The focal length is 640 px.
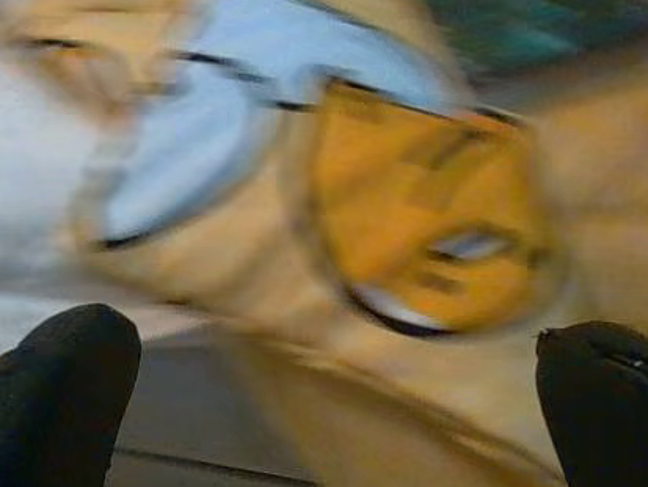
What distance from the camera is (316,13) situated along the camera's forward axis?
1.220 ft

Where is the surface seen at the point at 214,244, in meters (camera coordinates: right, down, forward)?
(-0.054, 0.001, 0.311)

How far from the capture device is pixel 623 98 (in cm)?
32.6

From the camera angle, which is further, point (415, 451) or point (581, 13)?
point (581, 13)

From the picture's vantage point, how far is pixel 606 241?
1.001 feet

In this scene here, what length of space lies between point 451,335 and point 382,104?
0.399 feet

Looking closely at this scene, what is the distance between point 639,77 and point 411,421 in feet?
0.67

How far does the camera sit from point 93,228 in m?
0.32

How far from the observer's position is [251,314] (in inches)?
12.15

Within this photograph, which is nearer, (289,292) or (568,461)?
(568,461)

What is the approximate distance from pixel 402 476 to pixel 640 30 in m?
0.26

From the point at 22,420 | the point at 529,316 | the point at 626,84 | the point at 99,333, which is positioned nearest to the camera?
the point at 22,420

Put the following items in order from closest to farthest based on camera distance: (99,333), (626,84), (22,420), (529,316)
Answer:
(22,420) → (99,333) → (529,316) → (626,84)

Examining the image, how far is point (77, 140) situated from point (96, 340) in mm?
395

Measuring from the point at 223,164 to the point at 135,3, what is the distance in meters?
0.21

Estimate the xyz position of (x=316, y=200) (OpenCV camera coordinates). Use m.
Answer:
(-0.004, -0.020, 0.302)

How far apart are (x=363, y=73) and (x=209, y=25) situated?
0.304 feet

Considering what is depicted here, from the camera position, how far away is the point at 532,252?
0.28 meters

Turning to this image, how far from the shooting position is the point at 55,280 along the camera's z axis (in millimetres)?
441

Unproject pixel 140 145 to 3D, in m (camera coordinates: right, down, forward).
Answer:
(-0.097, -0.051, 0.334)

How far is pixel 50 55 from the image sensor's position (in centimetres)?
44.9

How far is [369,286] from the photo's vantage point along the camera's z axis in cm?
28.8

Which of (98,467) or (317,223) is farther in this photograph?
(317,223)
